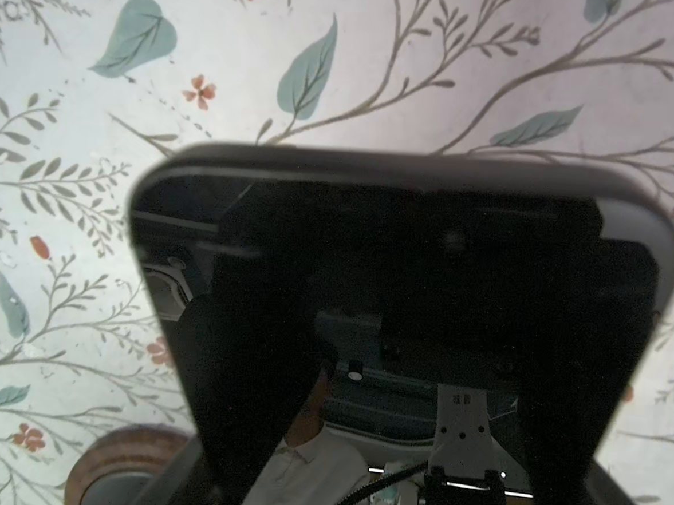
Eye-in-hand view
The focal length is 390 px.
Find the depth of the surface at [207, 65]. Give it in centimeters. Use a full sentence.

From the lens, the surface at [207, 65] is about 13.3 cm away.

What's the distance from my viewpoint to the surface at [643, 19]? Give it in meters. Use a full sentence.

The camera sees the surface at [643, 19] at a depth of 0.100 m.

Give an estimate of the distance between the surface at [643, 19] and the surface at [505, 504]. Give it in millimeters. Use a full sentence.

The direct distance between the surface at [643, 19] and the surface at [505, 504] works out to 129 mm.

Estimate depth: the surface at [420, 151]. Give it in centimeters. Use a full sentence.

Along the camera's viewing axis, the surface at [420, 151] is 12.7 cm out.

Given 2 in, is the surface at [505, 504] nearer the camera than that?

no

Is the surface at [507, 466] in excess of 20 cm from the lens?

no

